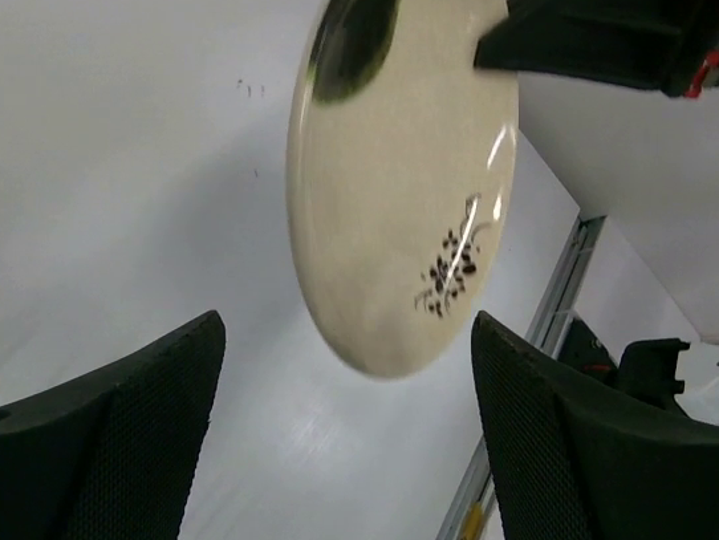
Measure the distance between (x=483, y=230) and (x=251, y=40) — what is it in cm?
36.1

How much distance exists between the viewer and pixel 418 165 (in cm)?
18.6

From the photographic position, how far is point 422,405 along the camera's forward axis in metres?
0.50

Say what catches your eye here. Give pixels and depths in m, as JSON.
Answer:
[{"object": "plate", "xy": [398, 163], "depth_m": 0.177}]

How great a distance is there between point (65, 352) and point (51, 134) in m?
0.16

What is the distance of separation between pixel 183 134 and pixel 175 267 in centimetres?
11.3

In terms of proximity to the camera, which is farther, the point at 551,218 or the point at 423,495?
the point at 551,218

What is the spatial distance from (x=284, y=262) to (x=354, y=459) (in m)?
0.18

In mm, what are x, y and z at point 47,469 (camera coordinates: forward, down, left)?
(66, 25, 40)

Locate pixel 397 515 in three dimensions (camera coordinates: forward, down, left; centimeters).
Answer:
(45.8, 21.5, -3.3)

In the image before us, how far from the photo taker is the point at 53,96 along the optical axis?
379mm

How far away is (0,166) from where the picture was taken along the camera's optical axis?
35.1cm

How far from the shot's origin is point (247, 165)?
1.491 ft

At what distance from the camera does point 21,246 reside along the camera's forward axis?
34.7 cm

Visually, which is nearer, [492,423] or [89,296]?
[492,423]

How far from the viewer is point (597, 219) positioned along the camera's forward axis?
0.76 metres

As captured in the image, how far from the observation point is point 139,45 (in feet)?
1.39
